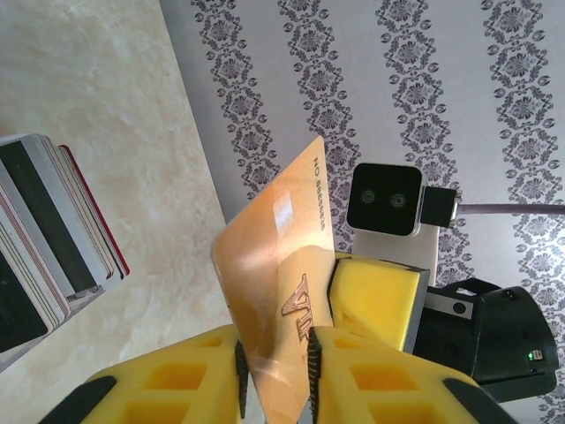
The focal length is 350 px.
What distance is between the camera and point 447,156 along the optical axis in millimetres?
524

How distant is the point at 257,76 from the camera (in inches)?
21.82

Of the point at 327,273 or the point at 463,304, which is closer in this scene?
the point at 327,273

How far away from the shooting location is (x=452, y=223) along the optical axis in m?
0.200

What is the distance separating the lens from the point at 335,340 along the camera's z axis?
80 millimetres

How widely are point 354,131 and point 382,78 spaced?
8.6cm

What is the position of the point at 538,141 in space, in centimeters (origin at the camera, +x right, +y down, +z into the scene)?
(37.6, -10.5, 49.2)

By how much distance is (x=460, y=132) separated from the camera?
1.679 feet

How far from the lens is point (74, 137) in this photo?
1.003 ft

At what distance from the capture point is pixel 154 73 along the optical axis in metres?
0.462

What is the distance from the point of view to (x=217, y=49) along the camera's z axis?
557 mm

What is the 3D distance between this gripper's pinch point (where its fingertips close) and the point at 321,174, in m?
0.048

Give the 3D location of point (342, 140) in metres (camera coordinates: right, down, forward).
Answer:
(0.104, -0.119, 0.551)

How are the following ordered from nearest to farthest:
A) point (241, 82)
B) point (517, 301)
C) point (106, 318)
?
point (517, 301)
point (106, 318)
point (241, 82)

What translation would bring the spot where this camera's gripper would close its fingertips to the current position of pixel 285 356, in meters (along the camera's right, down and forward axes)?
(0.002, 0.006, 0.005)

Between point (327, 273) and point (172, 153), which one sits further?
point (172, 153)

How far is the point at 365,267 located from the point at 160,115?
405 mm

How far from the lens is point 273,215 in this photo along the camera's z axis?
0.265 ft

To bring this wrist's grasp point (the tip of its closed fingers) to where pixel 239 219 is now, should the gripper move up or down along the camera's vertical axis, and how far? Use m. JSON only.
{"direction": "up", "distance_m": 0.033}

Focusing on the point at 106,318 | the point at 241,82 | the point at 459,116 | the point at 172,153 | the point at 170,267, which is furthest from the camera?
the point at 241,82

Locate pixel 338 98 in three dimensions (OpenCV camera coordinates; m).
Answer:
(0.096, -0.180, 0.537)

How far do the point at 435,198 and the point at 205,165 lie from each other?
1.368 feet

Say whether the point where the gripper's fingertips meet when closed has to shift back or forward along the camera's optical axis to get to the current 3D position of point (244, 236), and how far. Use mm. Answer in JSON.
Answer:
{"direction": "back", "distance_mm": 22}

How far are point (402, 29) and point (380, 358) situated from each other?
21.38 inches

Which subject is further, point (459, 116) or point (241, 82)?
point (241, 82)

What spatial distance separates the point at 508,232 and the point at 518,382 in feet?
1.100

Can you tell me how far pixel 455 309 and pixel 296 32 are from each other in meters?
0.480
